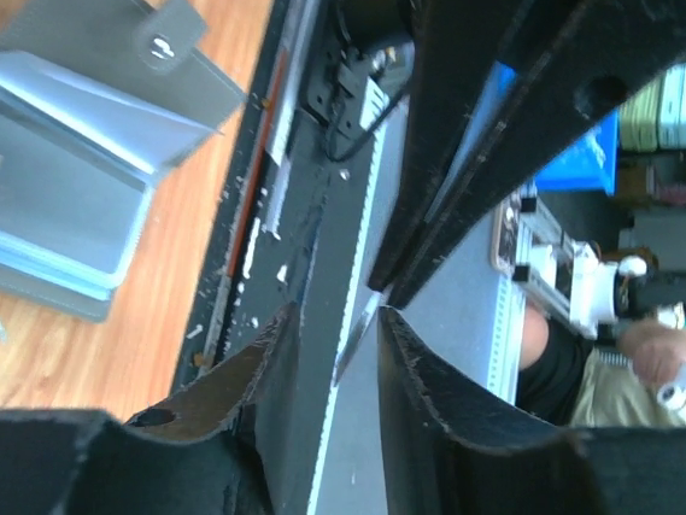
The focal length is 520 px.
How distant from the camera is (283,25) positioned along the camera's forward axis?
0.384 m

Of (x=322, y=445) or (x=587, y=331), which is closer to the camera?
(x=322, y=445)

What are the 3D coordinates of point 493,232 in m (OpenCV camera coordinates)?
(0.205, -0.035, 0.711)

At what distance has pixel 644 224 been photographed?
4.565 metres

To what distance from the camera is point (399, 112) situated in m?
0.514

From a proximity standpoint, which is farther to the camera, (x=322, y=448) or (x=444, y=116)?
(x=322, y=448)

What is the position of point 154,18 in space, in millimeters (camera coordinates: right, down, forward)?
(-81, -103, 222)

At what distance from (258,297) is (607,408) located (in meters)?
0.929

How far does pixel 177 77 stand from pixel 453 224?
0.585 feet

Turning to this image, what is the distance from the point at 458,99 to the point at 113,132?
0.685 ft

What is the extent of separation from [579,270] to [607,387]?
0.909ft

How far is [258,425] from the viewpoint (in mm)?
74

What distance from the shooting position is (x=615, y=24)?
0.279 feet

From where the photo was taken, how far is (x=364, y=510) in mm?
475

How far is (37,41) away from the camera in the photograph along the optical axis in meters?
0.213

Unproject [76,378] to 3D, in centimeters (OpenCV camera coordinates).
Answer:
(-13.7, 6.2, 26.7)

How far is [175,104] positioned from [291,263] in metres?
0.170

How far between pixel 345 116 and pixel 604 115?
351 mm

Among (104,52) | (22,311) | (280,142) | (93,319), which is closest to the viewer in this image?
(104,52)

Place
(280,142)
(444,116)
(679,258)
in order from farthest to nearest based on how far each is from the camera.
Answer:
(679,258), (280,142), (444,116)

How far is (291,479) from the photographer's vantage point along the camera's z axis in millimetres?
393

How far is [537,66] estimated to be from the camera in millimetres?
96

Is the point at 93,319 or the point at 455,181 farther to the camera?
the point at 93,319
